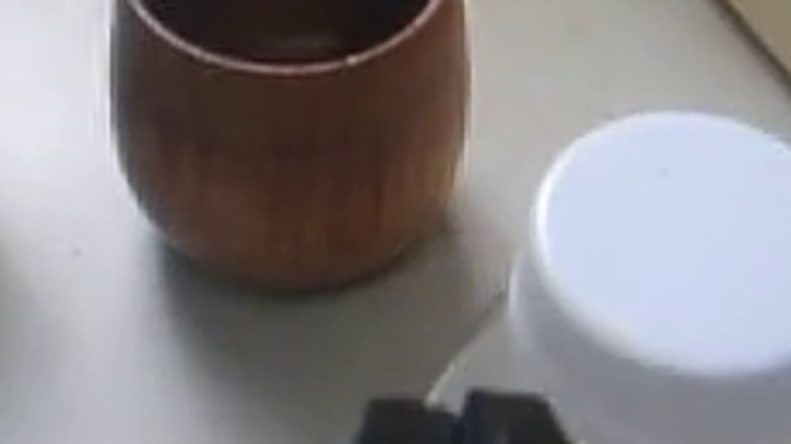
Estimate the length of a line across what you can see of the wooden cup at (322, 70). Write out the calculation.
Real size ≈ 7.0 cm
Endpoints: (111, 70), (469, 70)
Size in pixels = 469 − 111 = 358 px
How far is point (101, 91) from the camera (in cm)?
40.2
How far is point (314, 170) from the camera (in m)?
0.321
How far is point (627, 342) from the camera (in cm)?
17.9
